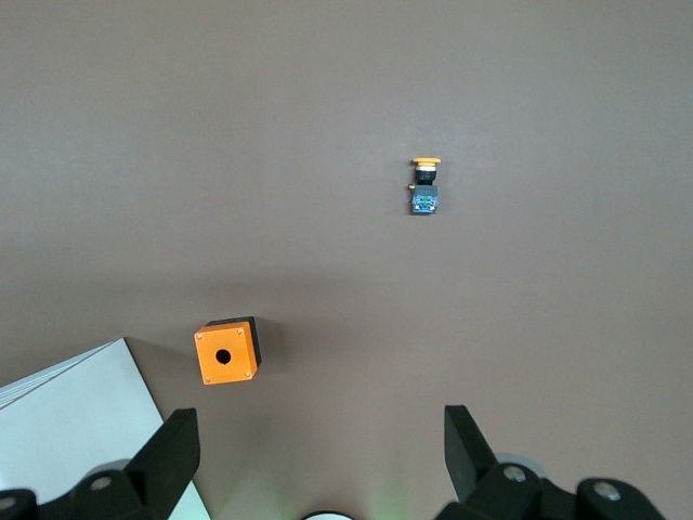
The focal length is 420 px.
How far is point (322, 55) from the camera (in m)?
0.587
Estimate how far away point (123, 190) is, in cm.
61.9
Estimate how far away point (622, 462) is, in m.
0.666
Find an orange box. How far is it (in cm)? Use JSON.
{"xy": [227, 346], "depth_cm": 58.6}
